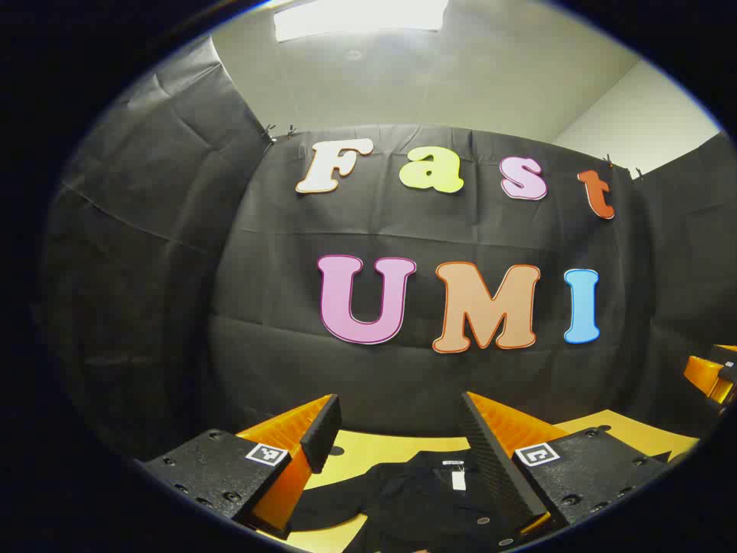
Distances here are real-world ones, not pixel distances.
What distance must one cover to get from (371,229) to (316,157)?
49.9 cm

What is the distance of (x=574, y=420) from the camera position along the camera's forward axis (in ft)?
1.490

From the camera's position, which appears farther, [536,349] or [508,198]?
[508,198]

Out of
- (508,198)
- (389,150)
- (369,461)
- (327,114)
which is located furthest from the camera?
(327,114)

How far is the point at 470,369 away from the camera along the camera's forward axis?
1.963 feet

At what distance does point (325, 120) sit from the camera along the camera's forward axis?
1840 millimetres

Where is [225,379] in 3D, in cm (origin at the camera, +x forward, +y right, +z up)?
(69.7, -53.5, -40.9)

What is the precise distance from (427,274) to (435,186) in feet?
1.221

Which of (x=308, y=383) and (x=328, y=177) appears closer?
(x=308, y=383)

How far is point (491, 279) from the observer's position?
63.8 centimetres

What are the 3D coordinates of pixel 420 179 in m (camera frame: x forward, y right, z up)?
(0.794, 0.176, 0.397)

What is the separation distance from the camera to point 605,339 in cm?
50.6

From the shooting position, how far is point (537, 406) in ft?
1.715

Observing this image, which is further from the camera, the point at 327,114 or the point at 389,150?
the point at 327,114

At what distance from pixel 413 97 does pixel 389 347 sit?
2137 millimetres

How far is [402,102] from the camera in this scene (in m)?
1.571

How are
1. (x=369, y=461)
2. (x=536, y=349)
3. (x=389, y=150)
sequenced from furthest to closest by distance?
(x=389, y=150) → (x=536, y=349) → (x=369, y=461)

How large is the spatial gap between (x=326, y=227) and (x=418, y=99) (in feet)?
5.754

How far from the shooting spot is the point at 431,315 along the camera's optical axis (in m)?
0.651

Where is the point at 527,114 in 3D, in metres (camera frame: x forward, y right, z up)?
(1.336, 1.335, 1.688)

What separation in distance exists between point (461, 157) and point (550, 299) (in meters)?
0.677

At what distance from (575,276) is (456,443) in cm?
71.0

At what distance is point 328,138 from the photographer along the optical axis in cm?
94.5
